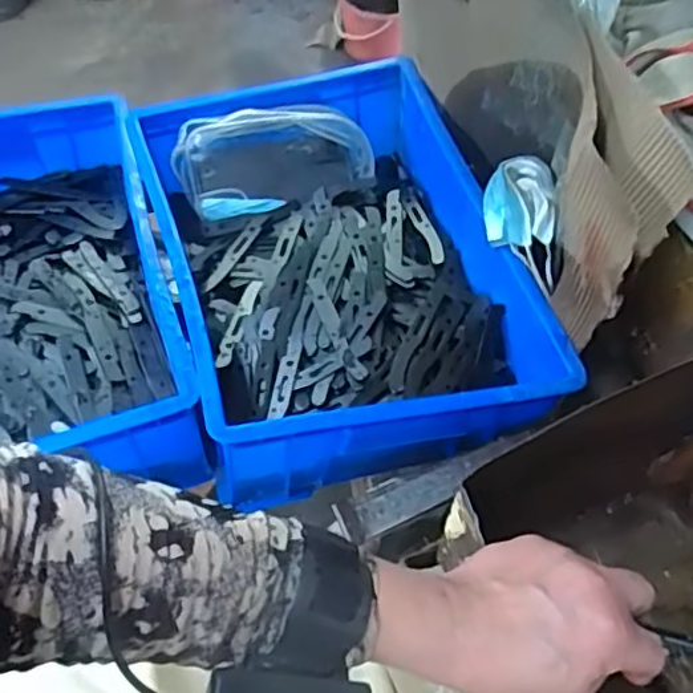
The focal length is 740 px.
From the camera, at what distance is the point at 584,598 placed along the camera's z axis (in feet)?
1.193

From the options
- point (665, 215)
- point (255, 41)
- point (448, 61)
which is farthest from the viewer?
point (255, 41)

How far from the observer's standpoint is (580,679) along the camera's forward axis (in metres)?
0.350

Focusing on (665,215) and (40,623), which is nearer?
(40,623)

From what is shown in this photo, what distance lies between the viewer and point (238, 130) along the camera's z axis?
2.546 ft

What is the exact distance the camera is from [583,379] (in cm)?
59.8

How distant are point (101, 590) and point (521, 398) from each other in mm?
379

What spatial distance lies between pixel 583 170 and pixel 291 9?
190.5 centimetres

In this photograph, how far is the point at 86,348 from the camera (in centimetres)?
66.8

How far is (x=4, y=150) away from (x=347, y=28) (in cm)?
145.3

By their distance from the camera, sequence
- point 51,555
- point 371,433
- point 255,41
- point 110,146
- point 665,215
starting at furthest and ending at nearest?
point 255,41
point 110,146
point 371,433
point 665,215
point 51,555

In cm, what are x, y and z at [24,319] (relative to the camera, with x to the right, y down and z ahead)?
(-29.6, -2.5, 68.1)

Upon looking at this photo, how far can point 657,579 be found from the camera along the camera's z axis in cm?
62.2

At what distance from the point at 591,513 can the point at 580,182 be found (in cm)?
29.5

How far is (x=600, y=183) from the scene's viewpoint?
0.493 meters

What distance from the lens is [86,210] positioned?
78.5 cm

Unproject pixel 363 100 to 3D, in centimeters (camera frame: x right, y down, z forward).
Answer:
(1.8, -27.2, 81.6)

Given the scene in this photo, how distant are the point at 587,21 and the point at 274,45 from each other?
1731 millimetres

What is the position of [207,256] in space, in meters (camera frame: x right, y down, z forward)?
(-0.142, -0.092, 0.756)

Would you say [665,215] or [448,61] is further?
[448,61]

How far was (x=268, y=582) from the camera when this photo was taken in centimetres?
32.1

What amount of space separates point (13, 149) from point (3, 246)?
11.2cm

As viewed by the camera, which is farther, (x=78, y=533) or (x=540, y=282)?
(x=540, y=282)
